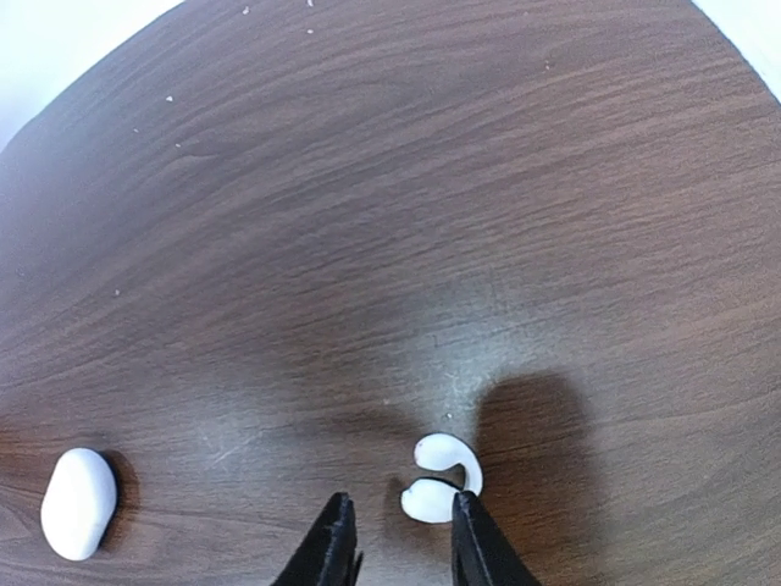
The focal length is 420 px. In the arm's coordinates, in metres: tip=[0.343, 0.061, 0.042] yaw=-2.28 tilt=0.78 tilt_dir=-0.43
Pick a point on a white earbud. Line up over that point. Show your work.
White earbud: pixel (427, 501)
Where the gripper would land: (430, 492)
Error right in the picture ≈ -0.001 m
Error up in the picture ≈ -0.003 m
Picture right, in the arm's axes = (cos(yaw), sin(yaw)) = (cos(-2.28), sin(-2.28)) = (-0.651, -0.759)
Picture up, in the arm's axes = (-sin(yaw), cos(yaw)) = (0.759, -0.651)
Move = error right · picture right + error up · picture up = -0.001 · (-0.651, -0.759) + (-0.003) · (0.759, -0.651) = (-0.002, 0.003) m
Goal = tip + move = (0.343, 0.061) + (-0.002, 0.003) = (0.341, 0.064) m
Length of the move = √((-0.002)² + 0.003²) = 0.004 m
Lined up before the move (within 0.02 m)? 0.004 < 0.02, so yes
